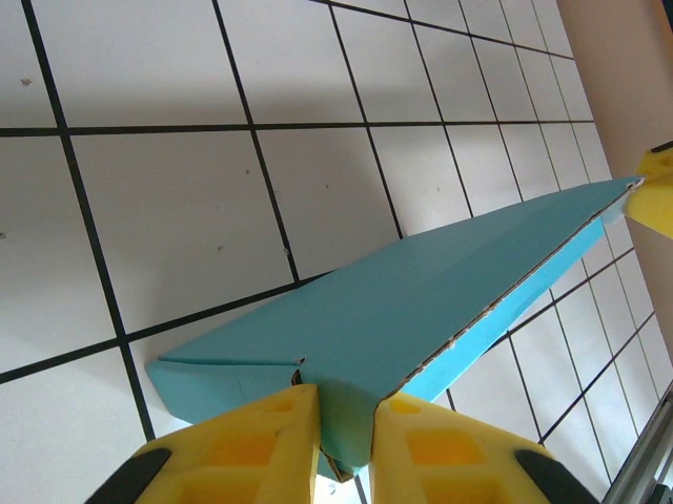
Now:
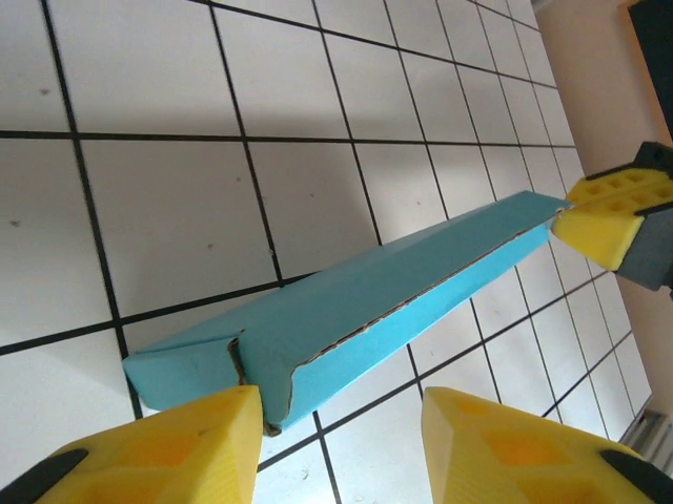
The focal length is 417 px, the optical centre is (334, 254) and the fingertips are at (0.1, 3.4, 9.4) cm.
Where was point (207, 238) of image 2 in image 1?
[216, 241]
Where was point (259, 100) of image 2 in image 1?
[265, 81]
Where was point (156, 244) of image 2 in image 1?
[161, 249]
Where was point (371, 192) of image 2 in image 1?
[389, 180]
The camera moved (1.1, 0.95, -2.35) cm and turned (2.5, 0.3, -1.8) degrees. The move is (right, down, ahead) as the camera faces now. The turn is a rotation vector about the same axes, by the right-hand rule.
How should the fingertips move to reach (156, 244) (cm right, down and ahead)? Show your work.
Match in image 1: (161, 249)
Lens distortion: small
Without the rotation = (161, 249) rotated by (-2.5, -0.3, 1.8) degrees = (158, 262)
Parallax in y = 262 - 244 = 18 px
Pixels from centre = 262 - 254 = 8 px
Depth = (focal length * move down - pixels from centre * move ahead) / parallax = (417 * 0.95 - 8 * (-2.35)) / 18 = (396.15 - (-18.8)) / 18 = 414.95 / 18 = 23.1 cm
Right of the camera = (x - centre x) * depth / focal length = (156 - 334) * 23.1 / 417 = -9.9 cm
Down from the camera = (y - centre y) * depth / focal length = (244 - 254) * 23.1 / 417 = -0.6 cm
Offset = (right, down, depth) - fingertips = (-9.9, -0.6, 23.1) - (0.1, 3.4, 9.4) = (-10.0, -4.0, 13.7) cm
Between the fingers? no
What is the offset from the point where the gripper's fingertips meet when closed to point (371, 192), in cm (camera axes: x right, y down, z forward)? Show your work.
Match in image 1: (389, 180)
Lens distortion: small
Without the rotation = (389, 180) rotated by (-2.5, -0.3, 1.8) degrees = (388, 200)
Parallax in x = 388 - 371 = 17 px
Pixels from centre = 388 - 334 = 54 px
Depth = (focal length * move right - pixels from centre * move ahead) / parallax = (417 * 1.1 - 54 * (-2.35)) / 17 = (458.7 - (-126.9)) / 17 = 585.6 / 17 = 34.4 cm
Right of the camera = (x - centre x) * depth / focal length = (371 - 334) * 34.4 / 417 = 3.1 cm
Down from the camera = (y - centre y) * depth / focal length = (192 - 254) * 34.4 / 417 = -5.1 cm
Offset = (right, down, depth) - fingertips = (3.1, -5.1, 34.4) - (0.1, 3.4, 9.4) = (3.0, -8.5, 25.0) cm
Between the fingers? no
